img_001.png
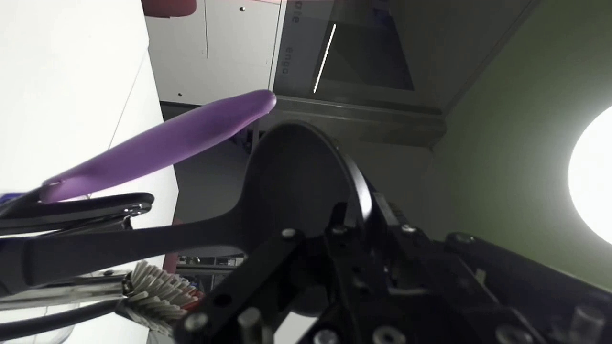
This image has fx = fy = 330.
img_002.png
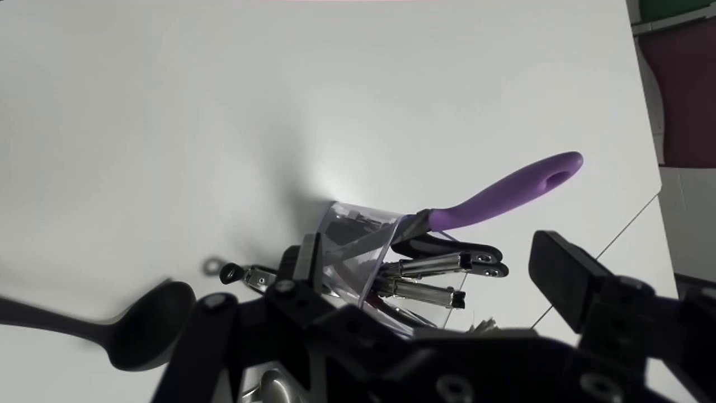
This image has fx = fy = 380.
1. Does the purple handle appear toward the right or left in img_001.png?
Left
